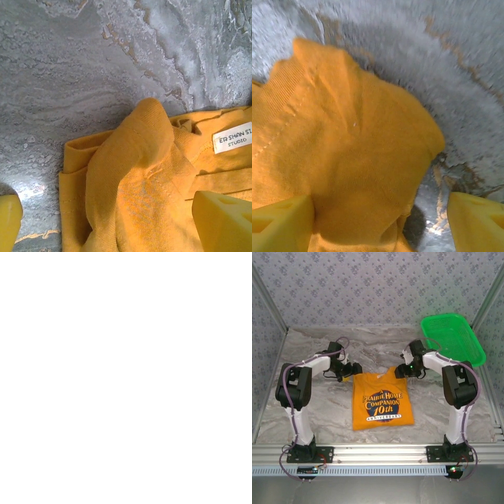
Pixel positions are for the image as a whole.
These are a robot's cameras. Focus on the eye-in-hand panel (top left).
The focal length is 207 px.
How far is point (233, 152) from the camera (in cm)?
16.7
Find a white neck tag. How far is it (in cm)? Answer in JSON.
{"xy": [237, 137], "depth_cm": 16.6}
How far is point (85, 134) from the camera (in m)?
0.101
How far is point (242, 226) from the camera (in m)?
0.061
